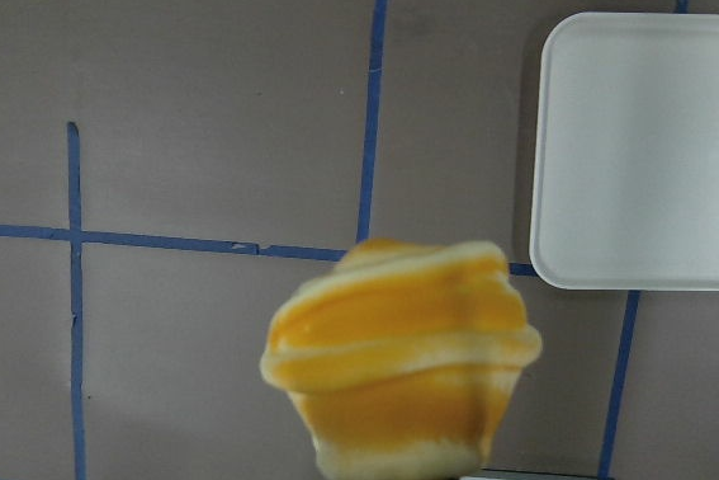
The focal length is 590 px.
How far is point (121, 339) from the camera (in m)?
0.521
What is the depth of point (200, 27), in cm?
46.9
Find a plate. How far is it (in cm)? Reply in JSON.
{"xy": [646, 196], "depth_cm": 48.6}
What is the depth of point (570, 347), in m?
0.515
